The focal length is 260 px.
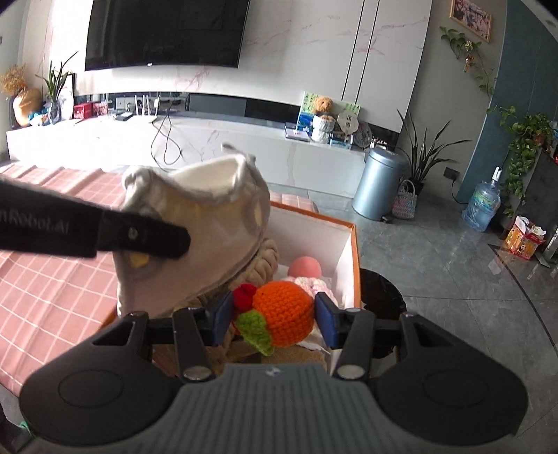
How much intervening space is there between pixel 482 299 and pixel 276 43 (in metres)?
1.942

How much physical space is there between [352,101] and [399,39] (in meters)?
0.599

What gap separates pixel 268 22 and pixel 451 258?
185.3cm

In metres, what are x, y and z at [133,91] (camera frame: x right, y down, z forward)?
(-1.026, -1.044, 1.481)

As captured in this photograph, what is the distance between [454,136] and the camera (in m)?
1.605

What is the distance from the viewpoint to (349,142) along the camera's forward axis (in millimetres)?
1576

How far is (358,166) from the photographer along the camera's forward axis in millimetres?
1560

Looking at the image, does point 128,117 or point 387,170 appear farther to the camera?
point 128,117

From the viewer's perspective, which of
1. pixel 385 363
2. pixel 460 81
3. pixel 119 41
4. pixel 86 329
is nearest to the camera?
pixel 86 329

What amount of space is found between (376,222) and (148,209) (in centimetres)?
152.3

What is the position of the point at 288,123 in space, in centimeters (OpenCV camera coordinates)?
(9.5, -77.0, 167.4)

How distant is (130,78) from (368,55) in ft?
5.409

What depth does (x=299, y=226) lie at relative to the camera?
1.274ft

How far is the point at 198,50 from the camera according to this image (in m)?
1.260

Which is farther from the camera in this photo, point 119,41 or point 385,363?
point 119,41

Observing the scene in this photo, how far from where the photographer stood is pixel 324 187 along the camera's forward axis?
65.00 inches

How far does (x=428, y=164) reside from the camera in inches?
62.20

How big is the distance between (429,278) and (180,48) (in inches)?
76.60

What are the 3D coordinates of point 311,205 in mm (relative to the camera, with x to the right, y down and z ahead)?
(92, -76, 648)

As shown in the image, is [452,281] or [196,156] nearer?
[452,281]

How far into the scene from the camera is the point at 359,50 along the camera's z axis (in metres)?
1.318

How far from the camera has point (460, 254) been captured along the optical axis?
1399 millimetres

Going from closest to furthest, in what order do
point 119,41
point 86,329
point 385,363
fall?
point 86,329, point 385,363, point 119,41
